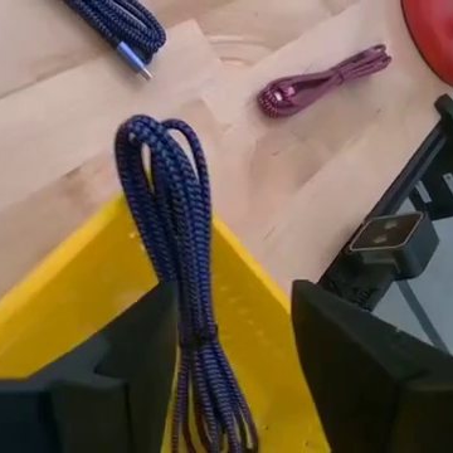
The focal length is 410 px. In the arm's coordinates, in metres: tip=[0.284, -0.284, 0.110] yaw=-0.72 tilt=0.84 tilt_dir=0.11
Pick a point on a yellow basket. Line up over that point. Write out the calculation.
Yellow basket: pixel (30, 320)
Going straight down, the gripper lands at: (83, 312)
Error right in the picture ≈ -0.039 m
Error up in the picture ≈ -0.005 m
Picture right, in the arm's axes = (cos(yaw), sin(yaw)) = (cos(-0.72), sin(-0.72)) = (0.752, -0.659)
Picture up, in the arm's axes = (-sin(yaw), cos(yaw)) = (0.659, 0.752)
Move = error right × picture right + error up × picture up = -0.039 × (0.752, -0.659) + (-0.005) × (0.659, 0.752) = (-0.033, 0.022) m
Goal = tip + move = (0.284, -0.284) + (-0.033, 0.022) = (0.251, -0.262) m
Length of the move = √((-0.033)² + 0.022²) = 0.040 m
Lined up before the move (within 0.02 m)? 0.040 ≥ 0.02, so no
